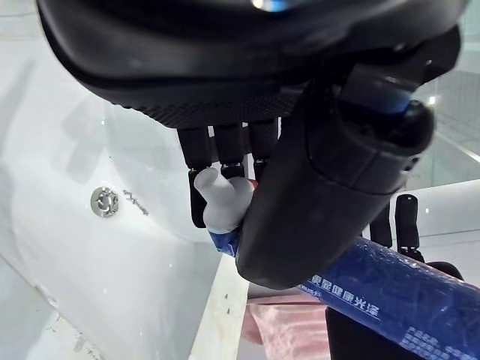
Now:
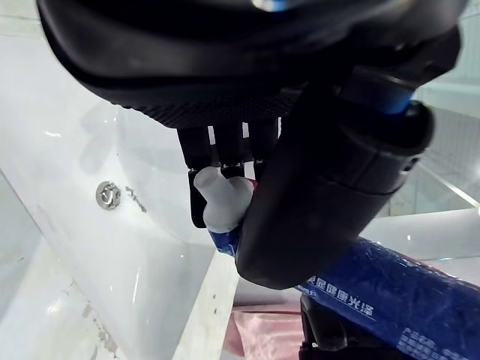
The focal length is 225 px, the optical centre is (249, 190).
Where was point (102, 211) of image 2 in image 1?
[99, 220]
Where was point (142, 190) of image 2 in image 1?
[142, 192]
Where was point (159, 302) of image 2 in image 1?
[168, 308]
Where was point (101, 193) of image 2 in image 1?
[97, 200]
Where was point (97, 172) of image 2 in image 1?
[88, 179]
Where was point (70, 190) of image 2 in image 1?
[60, 201]
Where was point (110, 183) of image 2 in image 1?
[105, 188]
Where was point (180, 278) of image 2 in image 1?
[189, 281]
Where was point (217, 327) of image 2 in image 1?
[232, 326]
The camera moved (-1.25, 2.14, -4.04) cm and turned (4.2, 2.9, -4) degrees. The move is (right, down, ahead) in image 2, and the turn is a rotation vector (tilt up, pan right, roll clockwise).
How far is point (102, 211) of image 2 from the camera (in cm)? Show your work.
In image 1: (99, 220)
Lens distortion: small
Corrected for the turn = (99, 220) rotated by (-4.2, -2.9, 4) degrees = (78, 227)
Disparity in x = 78 - 102 = -24 px
Pixels from centre = 78 - 249 = -171 px
Depth = (focal length × move right - pixels from centre × move ahead) / disparity = (225 × (-1.25) - (-171) × (-4.04)) / (-24) = (-281.25 - 690.84) / (-24) = -972.09 / (-24) = 40.5 cm
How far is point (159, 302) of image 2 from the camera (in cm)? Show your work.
In image 1: (168, 308)
Lens distortion: small
Corrected for the turn = (168, 308) rotated by (-4.2, -2.9, 4) degrees = (142, 326)
Disparity in y = 326 - 302 = 24 px
Pixels from centre = 326 - 190 = 136 px
Depth = (focal length × move down - pixels from centre × move ahead) / disparity = (225 × 2.14 - 136 × (-4.04)) / 24 = (481.5 - (-549.44)) / 24 = 1030.94 / 24 = 43.0 cm
